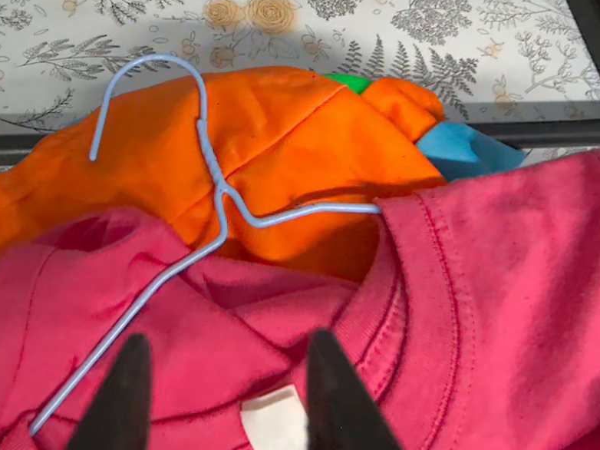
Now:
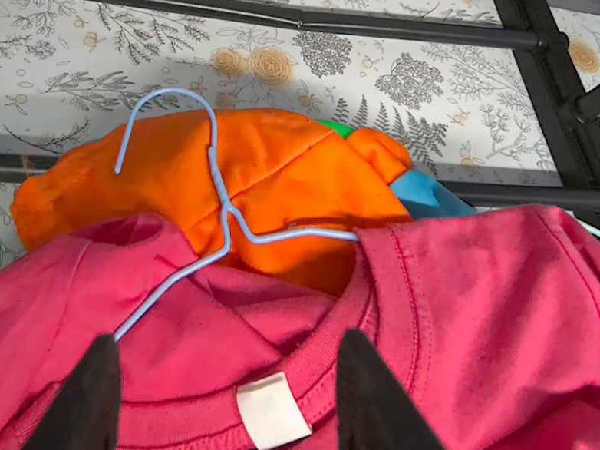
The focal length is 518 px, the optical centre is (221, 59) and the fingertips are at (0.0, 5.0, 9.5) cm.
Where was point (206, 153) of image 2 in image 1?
[195, 127]
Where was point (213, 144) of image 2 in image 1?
[203, 116]
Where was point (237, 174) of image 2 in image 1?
[232, 148]
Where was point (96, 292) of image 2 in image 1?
[63, 308]
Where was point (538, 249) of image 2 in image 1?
out of view
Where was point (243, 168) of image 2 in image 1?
[239, 140]
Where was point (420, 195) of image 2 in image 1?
[455, 150]
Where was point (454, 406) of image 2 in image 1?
[508, 410]
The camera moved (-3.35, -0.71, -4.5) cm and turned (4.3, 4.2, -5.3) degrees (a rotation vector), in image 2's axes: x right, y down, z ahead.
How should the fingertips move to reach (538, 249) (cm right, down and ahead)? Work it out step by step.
Same point in image 1: out of view, so can't triangulate
Depth ≈ 27.8 cm
Right of the camera ≈ 17.0 cm
Down from the camera ≈ 9.6 cm
From the fingertips = (right, down, depth) - fingertips = (17.0, 9.6, 27.8) - (0.0, 5.0, 9.5) = (17.0, 4.6, 18.3) cm
Between the fingers? no
